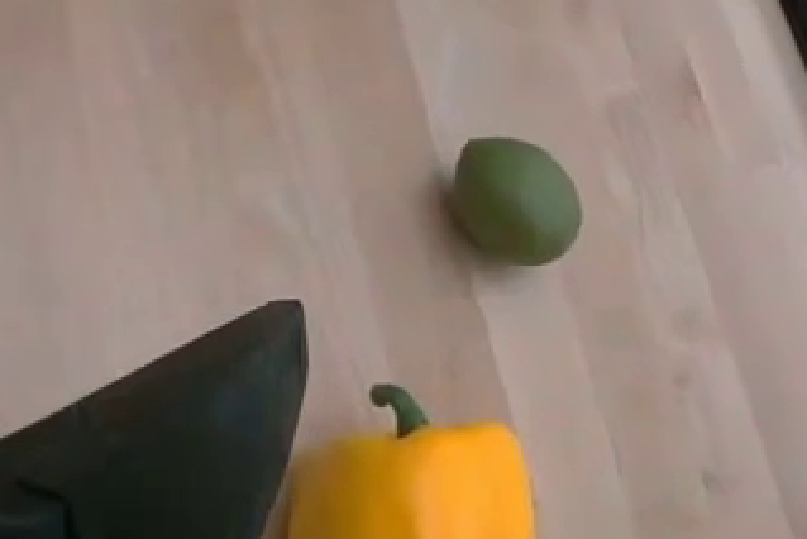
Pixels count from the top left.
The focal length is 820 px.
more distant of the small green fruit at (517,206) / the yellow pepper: small green fruit
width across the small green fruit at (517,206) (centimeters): 5.4
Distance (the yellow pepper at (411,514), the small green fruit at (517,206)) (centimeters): 13.6
